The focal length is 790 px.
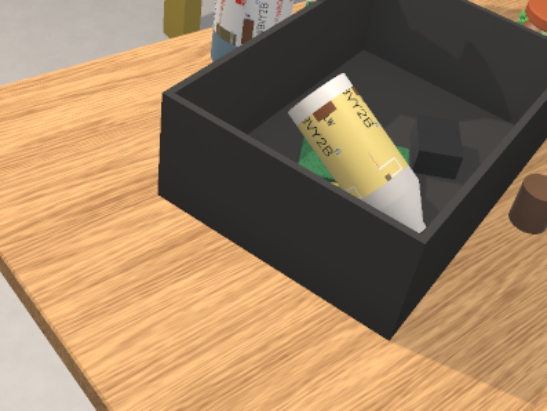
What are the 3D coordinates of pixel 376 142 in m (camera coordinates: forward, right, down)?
(0.707, 0.093, -0.056)

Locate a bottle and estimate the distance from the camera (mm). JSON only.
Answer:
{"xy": [358, 151], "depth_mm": 703}

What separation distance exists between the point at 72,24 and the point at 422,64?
5.866 ft

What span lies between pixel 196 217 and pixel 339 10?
0.988 ft

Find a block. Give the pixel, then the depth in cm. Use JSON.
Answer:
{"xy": [436, 146], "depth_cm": 81.9}

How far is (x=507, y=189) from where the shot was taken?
83.7cm

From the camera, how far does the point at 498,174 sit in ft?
2.385

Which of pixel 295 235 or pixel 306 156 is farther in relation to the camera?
pixel 306 156

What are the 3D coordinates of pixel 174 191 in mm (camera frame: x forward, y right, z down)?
(744, -92, -14)

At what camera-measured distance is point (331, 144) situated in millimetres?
708

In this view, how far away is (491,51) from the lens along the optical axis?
888 millimetres

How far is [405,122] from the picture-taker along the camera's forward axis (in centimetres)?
89.5

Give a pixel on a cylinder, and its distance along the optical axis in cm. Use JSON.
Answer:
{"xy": [535, 203], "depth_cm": 76.5}

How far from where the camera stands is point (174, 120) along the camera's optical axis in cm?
69.1

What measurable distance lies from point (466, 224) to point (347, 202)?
0.505 ft

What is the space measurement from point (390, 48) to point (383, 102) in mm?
92

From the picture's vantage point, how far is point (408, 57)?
3.150 ft

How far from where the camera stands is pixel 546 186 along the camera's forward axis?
775mm
